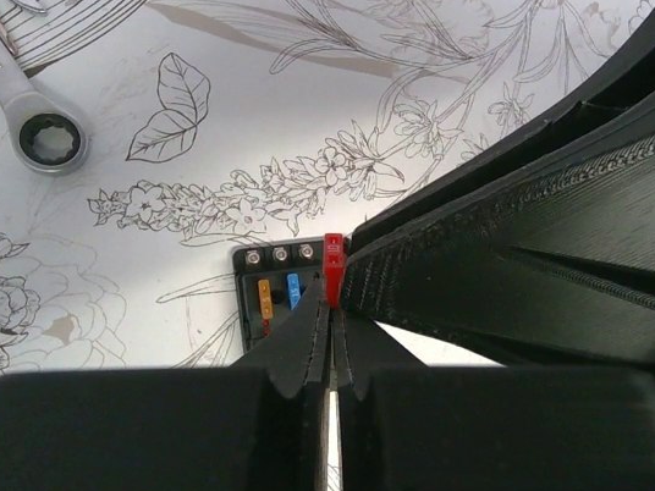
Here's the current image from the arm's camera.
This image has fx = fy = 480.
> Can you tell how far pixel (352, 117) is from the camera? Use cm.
roughly 29.8 cm
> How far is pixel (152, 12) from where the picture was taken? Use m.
roughly 0.264 m
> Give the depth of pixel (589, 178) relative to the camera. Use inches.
roughly 3.4 in
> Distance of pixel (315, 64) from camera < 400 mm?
yes
